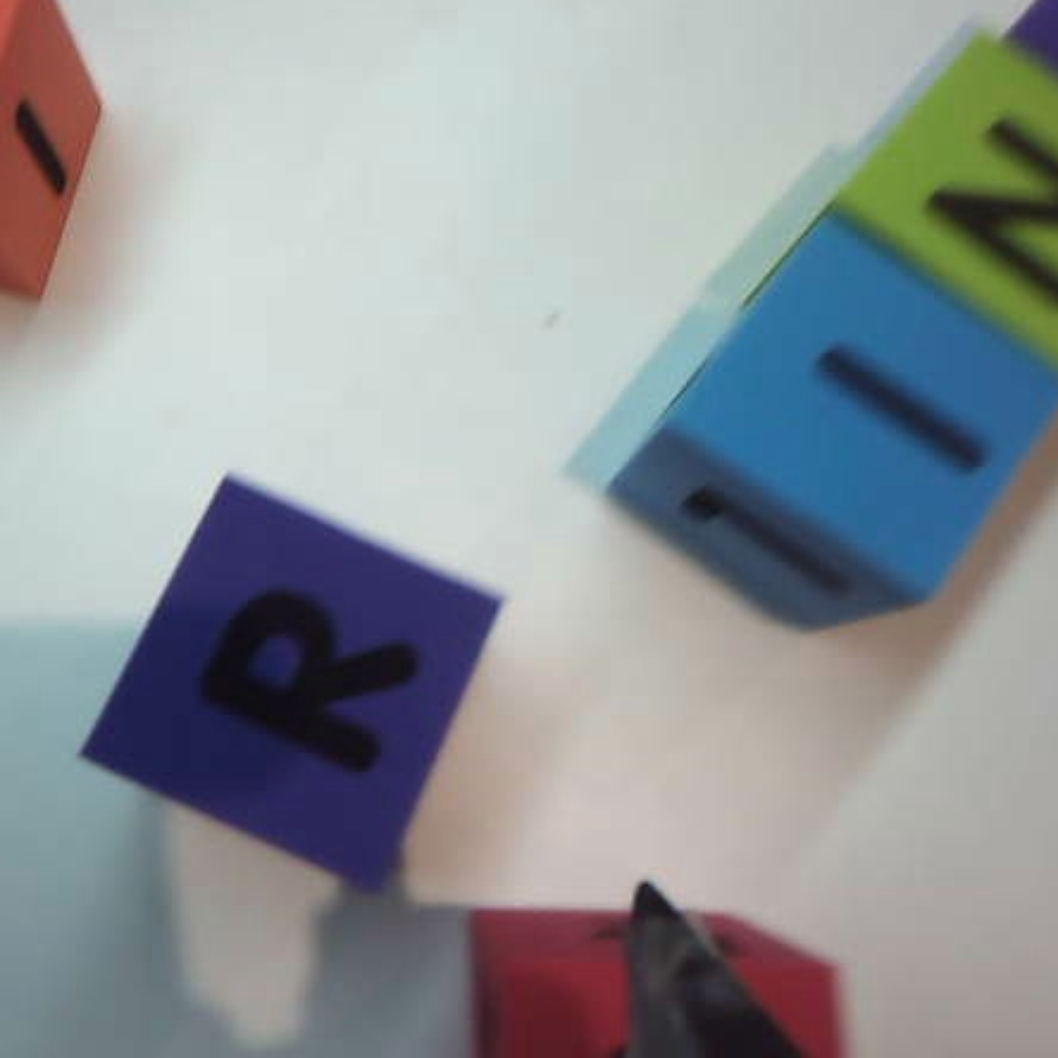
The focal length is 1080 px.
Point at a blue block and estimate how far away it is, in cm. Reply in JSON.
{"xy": [835, 461], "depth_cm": 18.2}
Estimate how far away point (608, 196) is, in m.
0.248
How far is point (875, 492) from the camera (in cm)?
18.1
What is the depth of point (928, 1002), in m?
0.208
